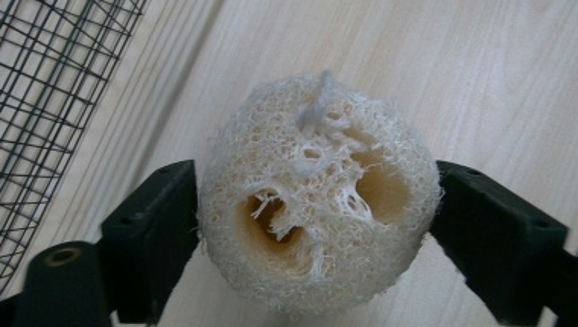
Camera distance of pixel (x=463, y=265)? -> roughly 8.5 centimetres
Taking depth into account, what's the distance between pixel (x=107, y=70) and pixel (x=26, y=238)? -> roughly 9.3 centimetres
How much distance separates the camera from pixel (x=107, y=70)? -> roughly 16.8 centimetres
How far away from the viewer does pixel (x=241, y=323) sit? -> roughly 15.6 centimetres
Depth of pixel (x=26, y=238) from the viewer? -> roughly 16.3 centimetres
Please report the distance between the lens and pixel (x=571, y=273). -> roughly 6.4 centimetres
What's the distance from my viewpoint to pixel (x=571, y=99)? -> roughly 15.9 centimetres
